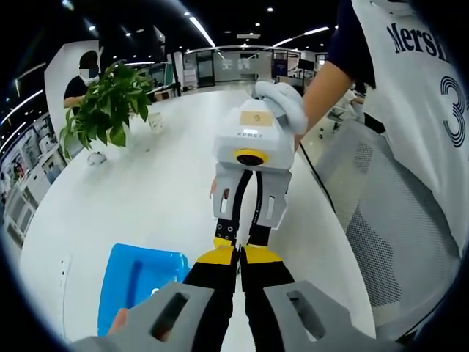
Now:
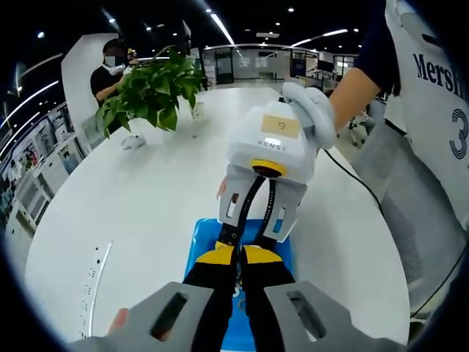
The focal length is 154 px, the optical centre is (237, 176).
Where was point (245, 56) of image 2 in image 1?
[227, 58]
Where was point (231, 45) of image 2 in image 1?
[212, 47]
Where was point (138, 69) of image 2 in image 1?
[94, 87]
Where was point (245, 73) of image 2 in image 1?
[227, 76]
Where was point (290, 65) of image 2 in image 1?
[271, 66]
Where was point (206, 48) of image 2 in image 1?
[187, 51]
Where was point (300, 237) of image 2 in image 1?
hidden
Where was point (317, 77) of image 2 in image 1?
[299, 76]
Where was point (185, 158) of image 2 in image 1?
[132, 175]
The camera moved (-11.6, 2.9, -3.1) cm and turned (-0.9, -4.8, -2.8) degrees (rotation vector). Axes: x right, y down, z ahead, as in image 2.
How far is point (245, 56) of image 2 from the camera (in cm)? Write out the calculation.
Match in image 1: (227, 58)
Lens distortion: too large to triangulate
Estimated depth ≈ 471.1 cm
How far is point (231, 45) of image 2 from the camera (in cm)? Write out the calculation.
Match in image 1: (212, 47)
Lens distortion: too large to triangulate
Estimated depth ≈ 441.1 cm
